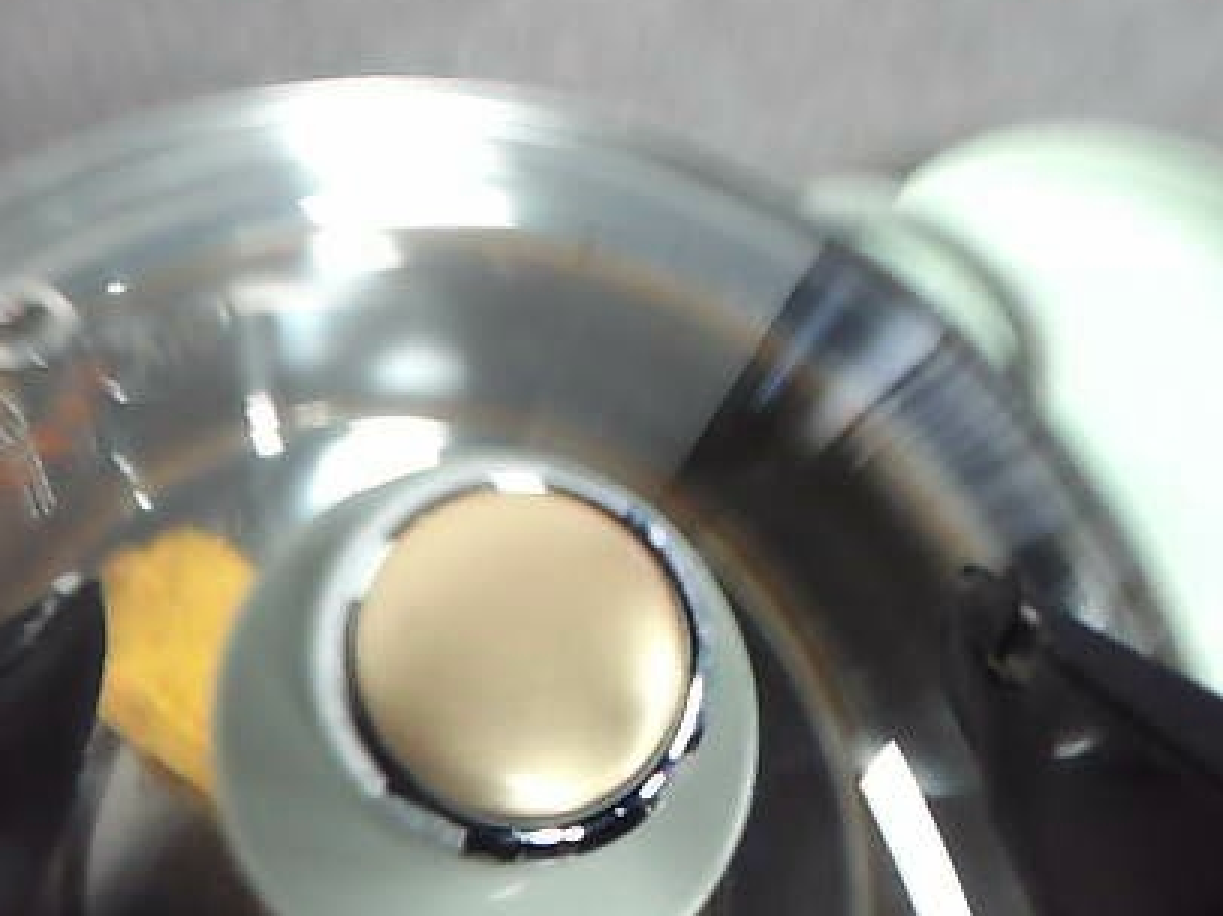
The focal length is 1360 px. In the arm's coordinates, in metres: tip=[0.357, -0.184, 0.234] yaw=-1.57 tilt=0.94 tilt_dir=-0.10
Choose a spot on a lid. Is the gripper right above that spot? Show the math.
Lid: at (435, 402)
Going straight down, the gripper lands at: (500, 700)
Error right in the picture ~ -0.004 m
Error up in the picture ~ 0.095 m
Picture right, in the arm's axes = (cos(yaw), sin(yaw)) = (cos(-1.57), sin(-1.57)) = (0.001, -1.000)
Picture up, in the arm's axes = (-sin(yaw), cos(yaw)) = (1.000, 0.001)
Move = error right * picture right + error up * picture up = -0.004 * (0.001, -1.000) + 0.095 * (1.000, 0.001) = (0.095, 0.004) m
Target = tip + move = (0.357, -0.184) + (0.095, 0.004) = (0.452, -0.180) m
Length of the move = sqrt(0.095**2 + 0.004**2) = 0.095 m
Lined up (within 0.02 m)? 0.095 >= 0.02, so no
